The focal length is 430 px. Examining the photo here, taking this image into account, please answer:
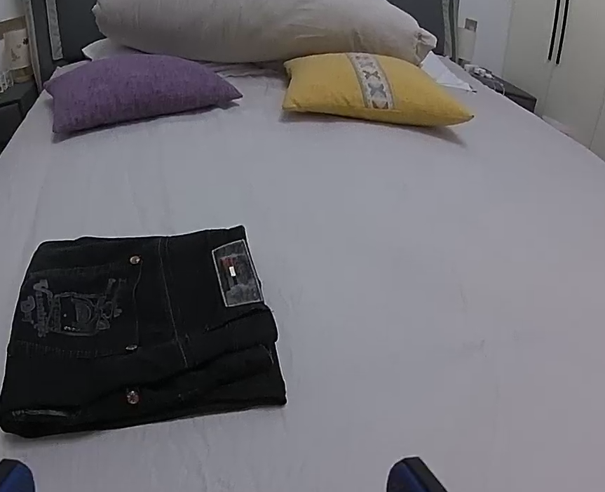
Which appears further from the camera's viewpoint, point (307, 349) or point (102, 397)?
point (307, 349)

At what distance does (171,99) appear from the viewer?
3.048 feet

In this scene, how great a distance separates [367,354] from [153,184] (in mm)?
447

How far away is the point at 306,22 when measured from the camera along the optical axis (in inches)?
48.64

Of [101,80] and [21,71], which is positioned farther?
[21,71]

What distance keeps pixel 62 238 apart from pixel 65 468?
357 mm

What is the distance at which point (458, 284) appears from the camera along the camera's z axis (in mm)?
542

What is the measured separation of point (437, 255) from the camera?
0.590 metres

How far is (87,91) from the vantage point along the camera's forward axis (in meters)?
0.852

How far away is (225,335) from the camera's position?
0.387m

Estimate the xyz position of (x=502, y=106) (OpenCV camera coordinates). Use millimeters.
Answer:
(816, -578, 1530)

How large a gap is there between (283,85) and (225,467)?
3.565ft

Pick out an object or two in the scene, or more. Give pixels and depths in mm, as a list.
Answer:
- bed (418, 304): 497 mm

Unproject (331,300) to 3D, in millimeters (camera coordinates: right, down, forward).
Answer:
(33, 60, 483)

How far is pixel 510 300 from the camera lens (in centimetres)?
53.7

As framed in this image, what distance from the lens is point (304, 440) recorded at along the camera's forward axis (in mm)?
334

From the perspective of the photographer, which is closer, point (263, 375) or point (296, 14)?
point (263, 375)

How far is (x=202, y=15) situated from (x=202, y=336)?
115.1 cm
